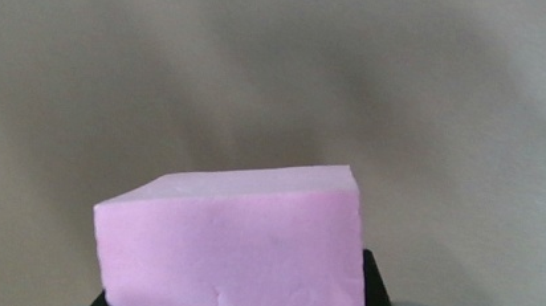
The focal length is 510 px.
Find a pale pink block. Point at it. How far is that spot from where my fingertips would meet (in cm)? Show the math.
Where the fingertips would meet: at (251, 270), depth ≈ 16.4 cm
Pale pink block: at (233, 281), depth ≈ 11.0 cm
Ahead = object depth - fingertip depth = 11.0 - 16.4 = -5.4 cm
Right of the fingertips ≈ 0.0 cm
Down from the fingertips ≈ -1.7 cm
Distance = sqrt(ahead^2 + right^2 + down^2) = sqrt((-5.4)^2 + 0.0^2 + (-1.7)^2) = 5.7 cm
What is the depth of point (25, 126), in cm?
32.5
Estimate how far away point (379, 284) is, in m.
0.134
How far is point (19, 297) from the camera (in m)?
0.326
